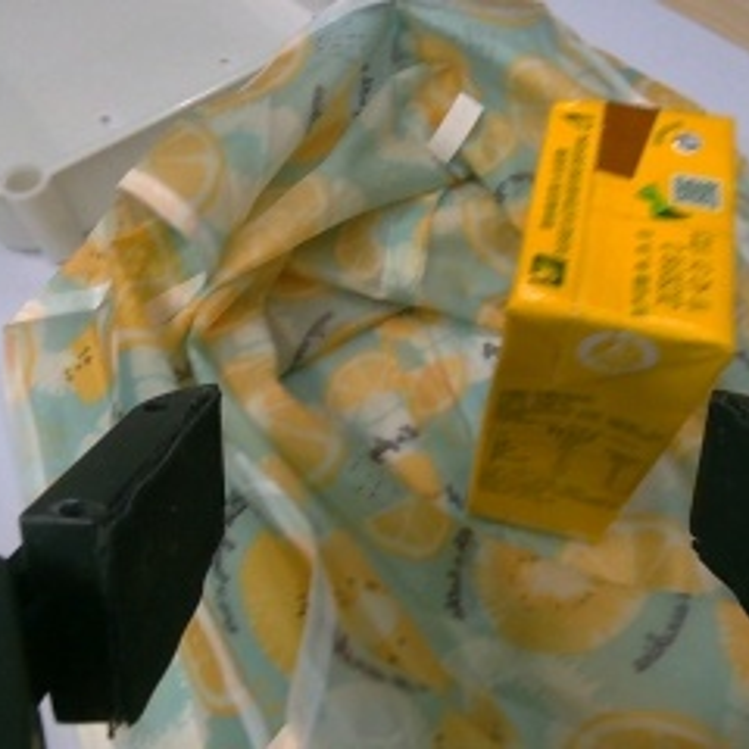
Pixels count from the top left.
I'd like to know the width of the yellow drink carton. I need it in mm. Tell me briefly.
Edge to edge, the yellow drink carton spans 40 millimetres.
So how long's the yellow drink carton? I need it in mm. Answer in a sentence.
Measured end to end, the yellow drink carton is approximately 114 millimetres.
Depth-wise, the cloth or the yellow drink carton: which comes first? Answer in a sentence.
Of the yellow drink carton and the cloth, the one nearer the lens is the yellow drink carton.
